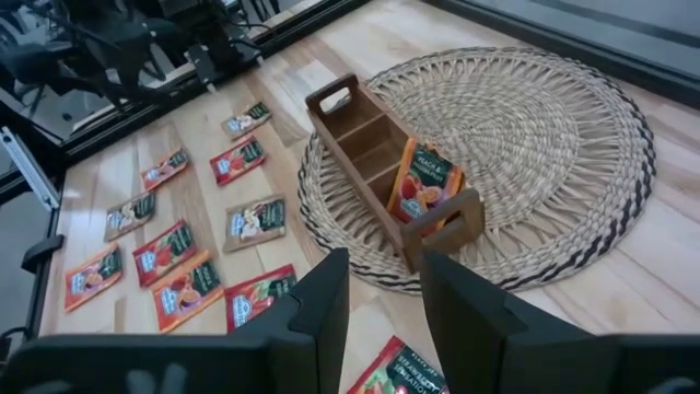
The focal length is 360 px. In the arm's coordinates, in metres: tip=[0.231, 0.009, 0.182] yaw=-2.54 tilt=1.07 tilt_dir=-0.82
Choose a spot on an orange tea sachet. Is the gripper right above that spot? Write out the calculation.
Orange tea sachet: pixel (429, 181)
Where the gripper would land: (438, 393)
Offset right in the picture ~ 0.020 m, ignoring height (the point only appears left of the landing spot because of the viewpoint)
Offset up in the picture ~ 0.156 m
Picture right, in the arm's axes = (cos(yaw), sin(yaw)) = (cos(-2.54), sin(-2.54)) = (-0.824, -0.566)
Picture up, in the arm's axes = (-sin(yaw), cos(yaw)) = (0.566, -0.824)
Move = offset right * picture right + offset up * picture up = 0.020 * (-0.824, -0.566) + 0.156 * (0.566, -0.824) = (0.072, -0.140) m
Target = tip + move = (0.231, 0.009) + (0.072, -0.140) = (0.303, -0.131) m
Distance to move = sqrt(0.072**2 + (-0.140)**2) = 0.157 m
Lined up (within 0.02 m)? 0.157 >= 0.02, so no
